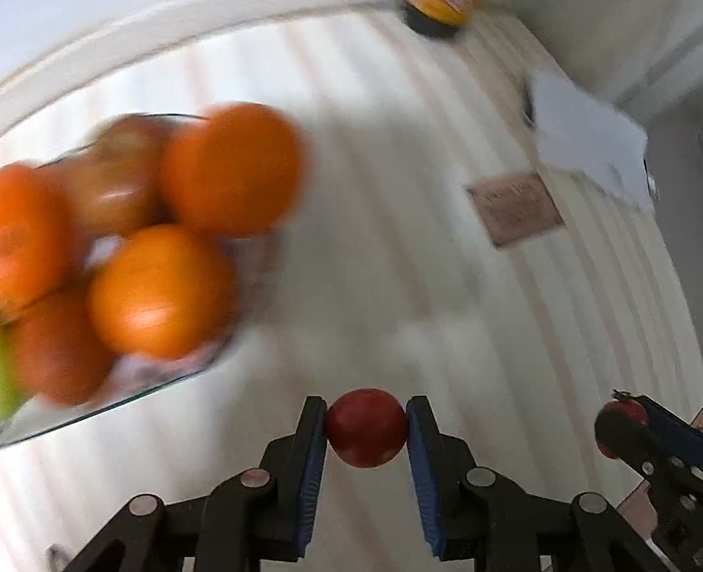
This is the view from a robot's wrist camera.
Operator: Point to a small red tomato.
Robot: [366, 429]
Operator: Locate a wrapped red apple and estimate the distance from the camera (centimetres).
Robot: The camera can't see the wrapped red apple from here.
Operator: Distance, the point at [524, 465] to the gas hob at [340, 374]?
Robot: No gas hob in view, so I can't say.
